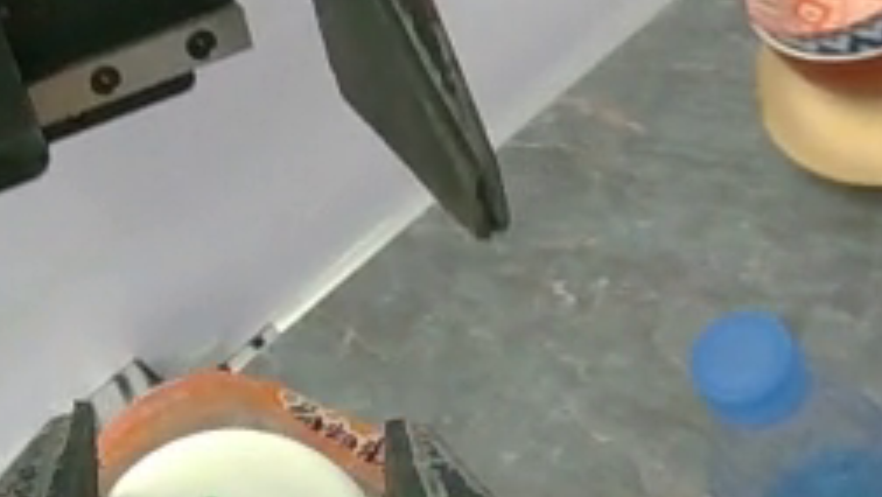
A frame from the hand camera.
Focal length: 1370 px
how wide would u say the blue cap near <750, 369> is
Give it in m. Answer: 0.031 m
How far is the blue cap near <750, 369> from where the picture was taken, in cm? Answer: 40.5 cm
